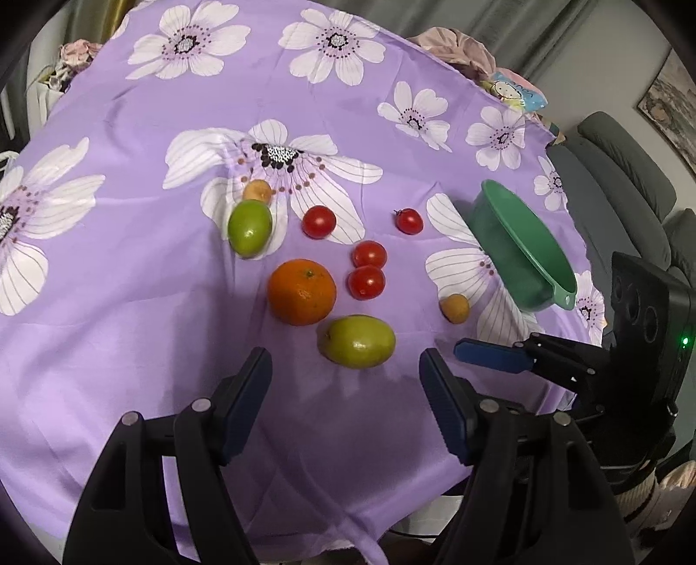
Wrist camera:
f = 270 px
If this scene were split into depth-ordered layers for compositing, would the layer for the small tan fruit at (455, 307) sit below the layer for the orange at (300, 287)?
Yes.
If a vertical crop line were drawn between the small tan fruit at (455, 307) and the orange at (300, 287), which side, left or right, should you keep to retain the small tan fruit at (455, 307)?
Right.
